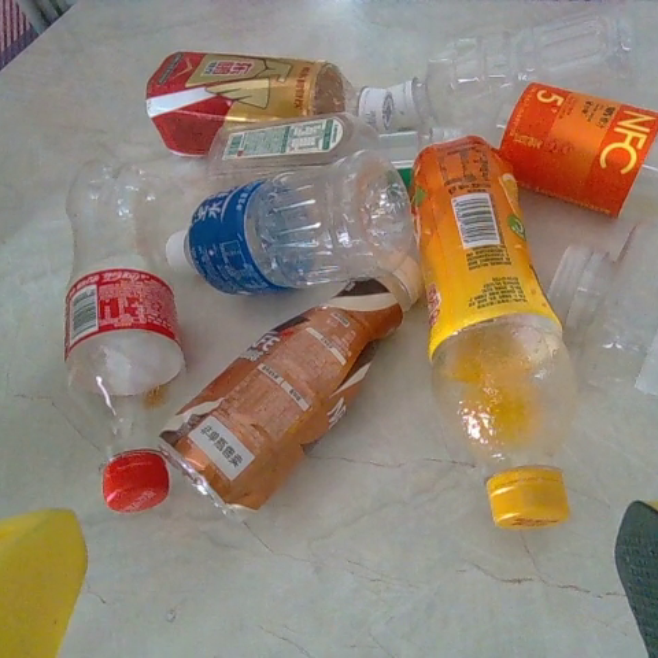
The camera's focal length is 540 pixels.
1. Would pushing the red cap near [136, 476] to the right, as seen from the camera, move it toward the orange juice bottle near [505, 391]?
Yes.
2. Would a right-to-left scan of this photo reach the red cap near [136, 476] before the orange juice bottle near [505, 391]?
No.
